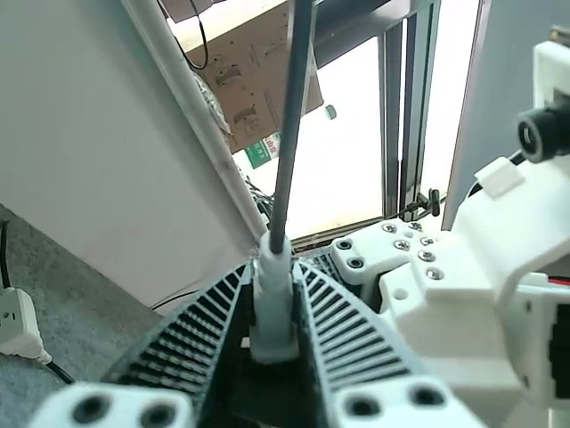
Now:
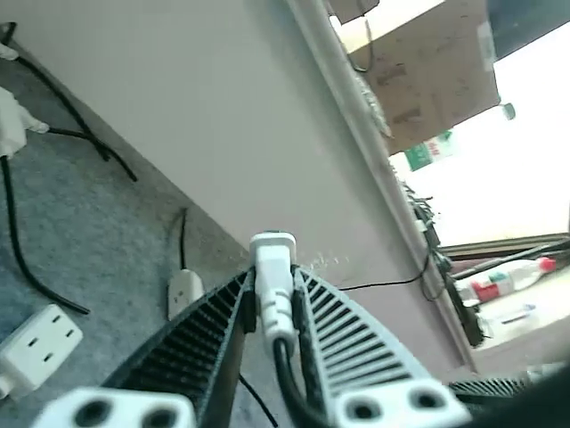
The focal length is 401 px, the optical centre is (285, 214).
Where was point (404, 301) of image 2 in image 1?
hidden
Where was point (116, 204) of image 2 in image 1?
out of view
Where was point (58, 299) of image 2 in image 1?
out of view
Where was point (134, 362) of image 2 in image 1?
on the gripper
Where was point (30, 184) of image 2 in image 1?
out of view
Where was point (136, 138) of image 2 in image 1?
out of view
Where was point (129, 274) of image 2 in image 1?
out of view
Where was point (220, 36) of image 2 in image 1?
out of view
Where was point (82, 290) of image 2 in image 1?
out of view
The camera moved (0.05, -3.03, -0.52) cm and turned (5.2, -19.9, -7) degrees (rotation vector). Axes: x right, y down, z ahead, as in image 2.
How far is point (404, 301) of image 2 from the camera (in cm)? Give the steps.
In image 1: hidden, so can't triangulate
Estimated depth ≈ 84.1 cm
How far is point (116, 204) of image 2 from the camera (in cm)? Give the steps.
In image 1: out of view, so can't triangulate
Estimated depth ≈ 39.2 cm
